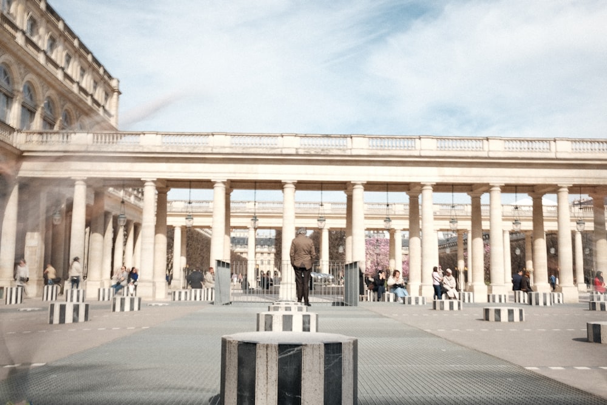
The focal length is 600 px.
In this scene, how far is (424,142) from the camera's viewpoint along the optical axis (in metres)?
37.9

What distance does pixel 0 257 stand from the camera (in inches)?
213

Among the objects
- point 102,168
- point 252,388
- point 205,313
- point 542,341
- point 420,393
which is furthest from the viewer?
point 102,168

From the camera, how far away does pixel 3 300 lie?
2584 centimetres

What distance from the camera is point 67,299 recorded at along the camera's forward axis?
78.5ft

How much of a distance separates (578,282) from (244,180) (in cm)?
3031

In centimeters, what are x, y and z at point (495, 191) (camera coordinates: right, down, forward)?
(1219, -70, 3794)

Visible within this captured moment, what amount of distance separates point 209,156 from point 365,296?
507 inches

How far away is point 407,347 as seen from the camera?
1134cm

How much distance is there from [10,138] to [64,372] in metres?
3.18

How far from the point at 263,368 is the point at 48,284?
85.9 ft

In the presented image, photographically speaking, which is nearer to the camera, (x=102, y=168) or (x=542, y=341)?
(x=542, y=341)

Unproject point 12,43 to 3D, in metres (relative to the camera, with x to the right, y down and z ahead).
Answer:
(-15.79, -8.63, 32.34)

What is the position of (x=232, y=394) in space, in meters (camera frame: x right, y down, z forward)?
(-0.62, 1.66, 5.17)

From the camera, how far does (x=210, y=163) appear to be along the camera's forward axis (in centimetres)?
3734

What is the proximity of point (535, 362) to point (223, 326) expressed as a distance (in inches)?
316

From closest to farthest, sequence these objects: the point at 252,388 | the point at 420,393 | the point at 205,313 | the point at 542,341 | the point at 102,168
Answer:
the point at 252,388 → the point at 420,393 → the point at 542,341 → the point at 205,313 → the point at 102,168

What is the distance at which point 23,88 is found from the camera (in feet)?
121

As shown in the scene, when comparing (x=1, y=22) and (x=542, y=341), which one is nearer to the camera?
(x=1, y=22)

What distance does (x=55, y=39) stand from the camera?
3775 cm

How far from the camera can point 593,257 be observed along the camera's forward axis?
8086mm

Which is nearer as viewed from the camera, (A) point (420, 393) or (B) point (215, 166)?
(A) point (420, 393)

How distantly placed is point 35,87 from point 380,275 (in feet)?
81.3
